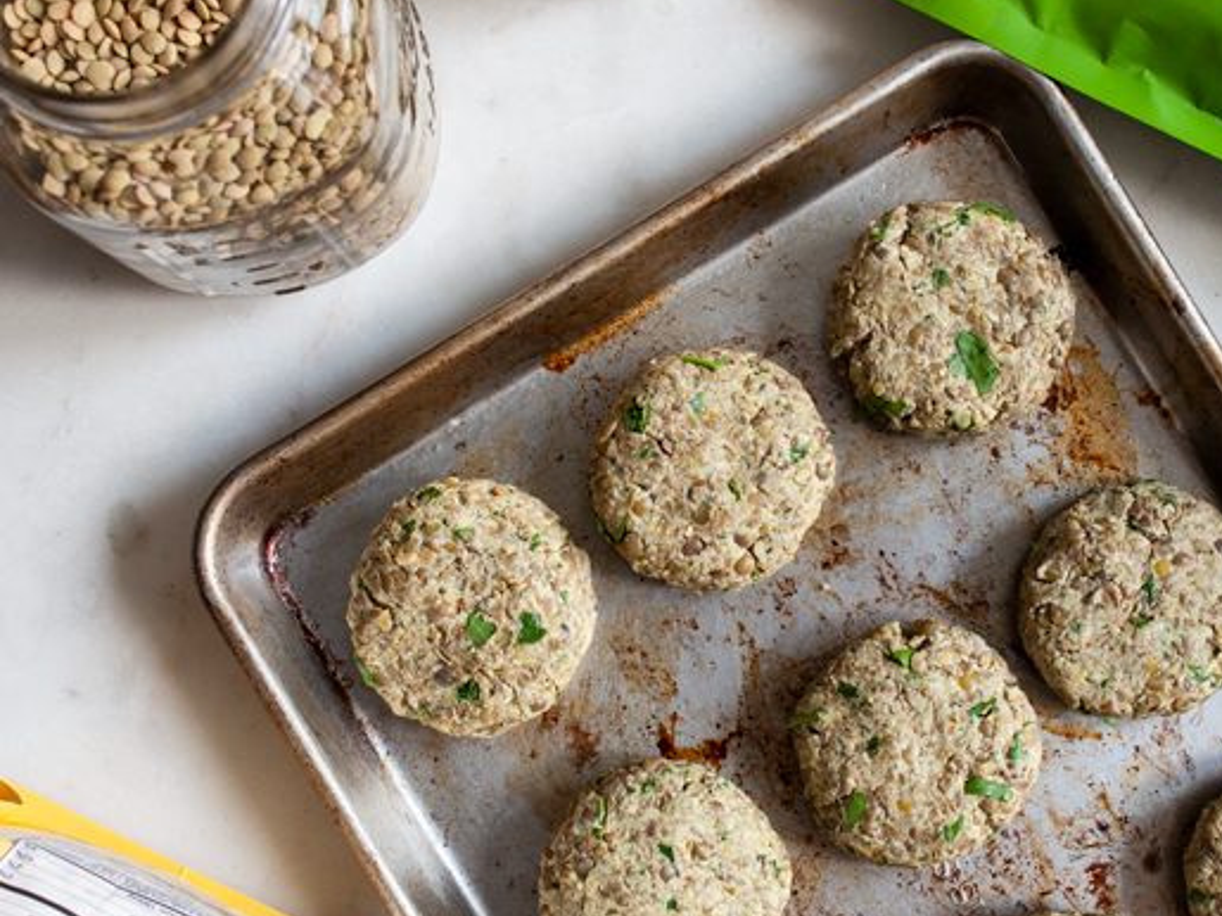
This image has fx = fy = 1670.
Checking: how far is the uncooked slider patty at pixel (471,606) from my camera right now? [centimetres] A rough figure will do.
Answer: Approx. 44 cm.
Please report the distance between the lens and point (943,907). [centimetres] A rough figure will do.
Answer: Approx. 47 cm.
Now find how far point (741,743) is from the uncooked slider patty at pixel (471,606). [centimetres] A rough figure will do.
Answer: Approx. 9 cm.
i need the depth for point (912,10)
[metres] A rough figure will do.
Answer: Approx. 0.48 m.
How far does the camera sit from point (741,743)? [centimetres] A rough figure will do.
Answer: Approx. 47 cm.
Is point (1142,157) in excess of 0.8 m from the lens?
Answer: No.
